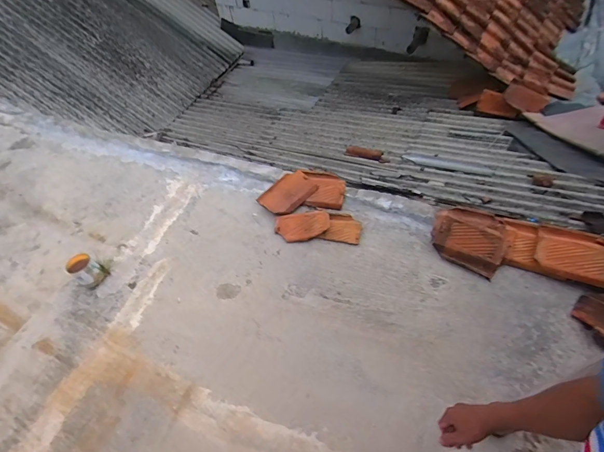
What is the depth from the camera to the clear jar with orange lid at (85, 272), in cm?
163.3
